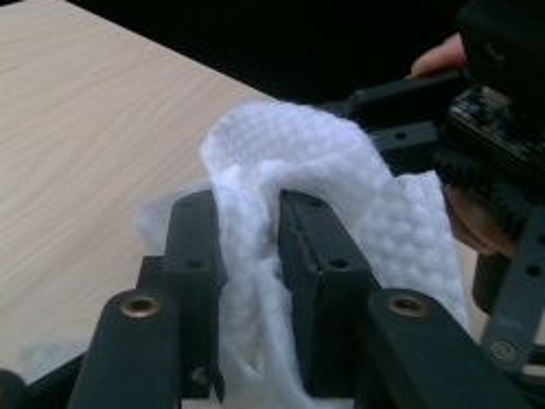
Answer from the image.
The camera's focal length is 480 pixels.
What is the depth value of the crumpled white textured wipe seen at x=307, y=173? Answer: roughly 10 cm
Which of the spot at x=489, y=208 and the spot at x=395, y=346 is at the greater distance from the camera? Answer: the spot at x=489, y=208
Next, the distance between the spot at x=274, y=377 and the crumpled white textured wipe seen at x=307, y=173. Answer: roughly 4 cm
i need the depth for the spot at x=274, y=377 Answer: roughly 9 cm
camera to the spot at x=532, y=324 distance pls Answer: roughly 12 cm
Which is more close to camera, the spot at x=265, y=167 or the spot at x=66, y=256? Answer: the spot at x=265, y=167
